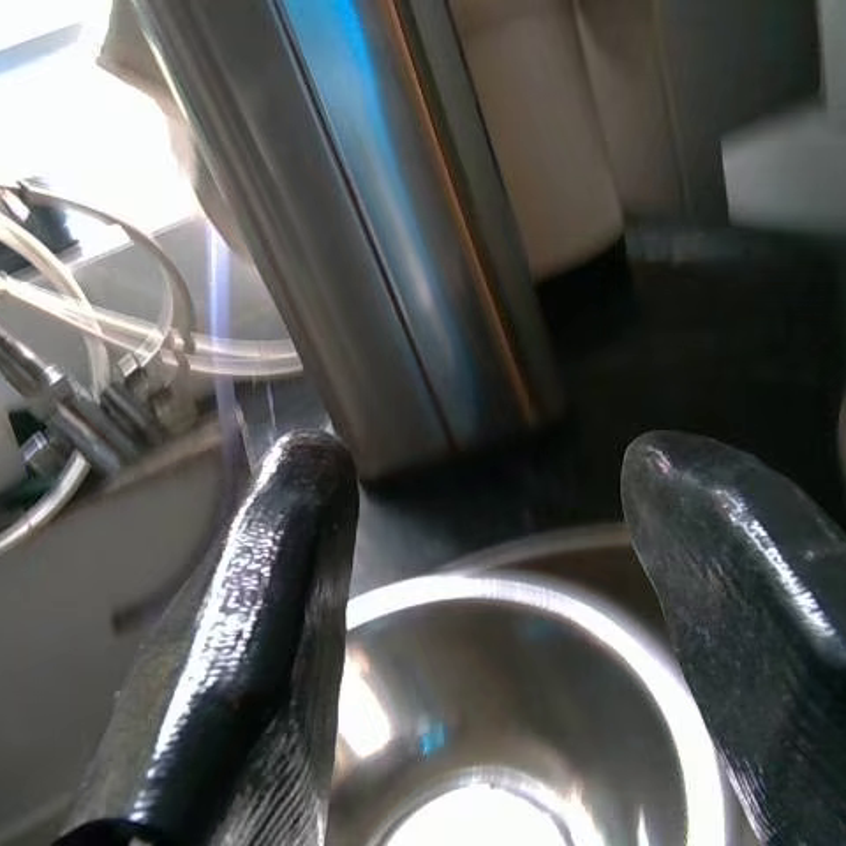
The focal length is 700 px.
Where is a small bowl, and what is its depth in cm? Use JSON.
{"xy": [504, 707], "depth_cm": 18.0}
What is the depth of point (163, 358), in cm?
36.9
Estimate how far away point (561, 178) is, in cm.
41.0
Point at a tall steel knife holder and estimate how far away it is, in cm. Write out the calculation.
Position in the image: (383, 231)
Endpoints: (247, 245), (496, 168)
Size in pixels = sqrt((496 - 247)**2 + (245 - 168)**2) = 261 px
True size ~ 11.0 cm
Depth = focal length * true size / size in pixels = 700 * 11.0 / 261 = 29.5 cm
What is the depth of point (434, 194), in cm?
28.1
